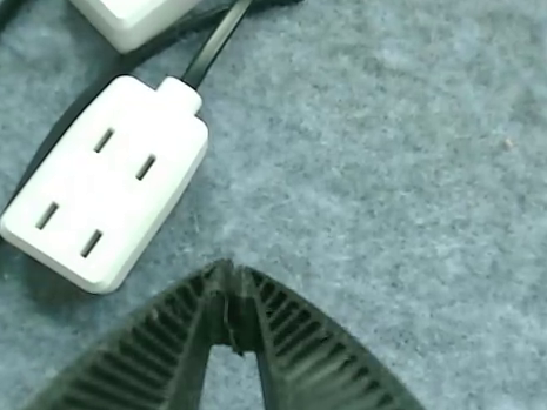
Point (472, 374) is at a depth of 15.3 cm.
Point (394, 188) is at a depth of 15.8 cm.
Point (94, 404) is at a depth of 8.1 cm.
